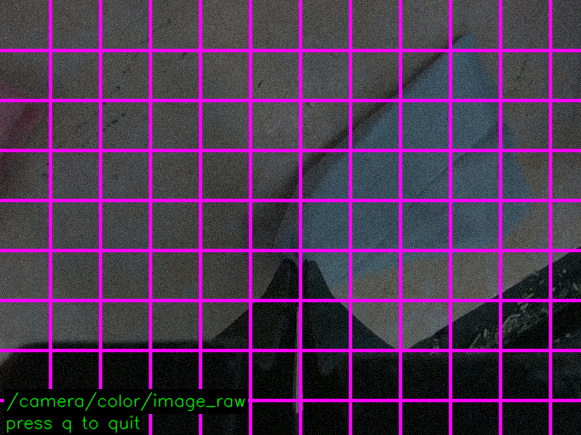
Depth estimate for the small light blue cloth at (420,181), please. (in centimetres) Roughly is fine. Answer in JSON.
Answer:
{"answer_cm": 18}
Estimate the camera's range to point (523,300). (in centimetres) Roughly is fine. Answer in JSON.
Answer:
{"answer_cm": 23}
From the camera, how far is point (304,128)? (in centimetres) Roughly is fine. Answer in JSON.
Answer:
{"answer_cm": 16}
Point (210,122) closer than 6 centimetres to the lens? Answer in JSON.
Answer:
{"answer": false}
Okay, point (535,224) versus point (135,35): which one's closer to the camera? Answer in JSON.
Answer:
{"answer": "point (135,35)"}
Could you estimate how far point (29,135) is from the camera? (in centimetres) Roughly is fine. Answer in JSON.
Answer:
{"answer_cm": 13}
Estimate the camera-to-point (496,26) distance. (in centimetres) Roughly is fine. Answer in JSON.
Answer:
{"answer_cm": 18}
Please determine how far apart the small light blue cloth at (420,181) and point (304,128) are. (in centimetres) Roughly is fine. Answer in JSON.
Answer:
{"answer_cm": 6}
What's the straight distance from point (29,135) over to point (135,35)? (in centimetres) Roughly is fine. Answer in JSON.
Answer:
{"answer_cm": 5}
